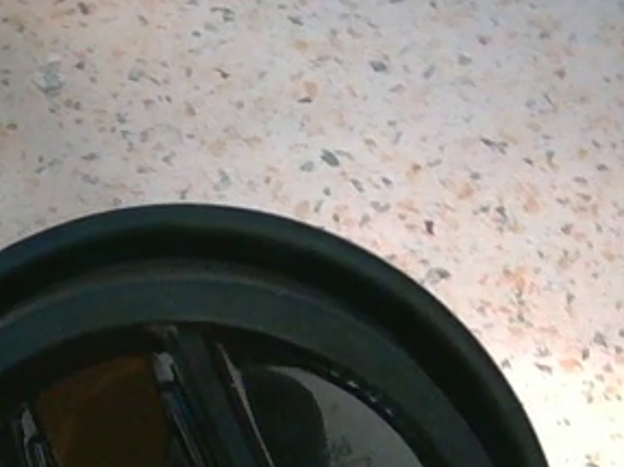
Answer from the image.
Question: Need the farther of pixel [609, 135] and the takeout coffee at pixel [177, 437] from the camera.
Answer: The farther one is pixel [609, 135].

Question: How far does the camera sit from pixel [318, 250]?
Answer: I'd estimate 3.7 inches.

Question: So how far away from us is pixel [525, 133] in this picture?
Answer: Roughly 8.7 inches.

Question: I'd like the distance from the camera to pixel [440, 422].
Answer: It's roughly 3.5 inches from the lens.

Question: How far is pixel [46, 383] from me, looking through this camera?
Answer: It's 3.3 inches away.

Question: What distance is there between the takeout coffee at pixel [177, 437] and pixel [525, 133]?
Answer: 6.2 inches

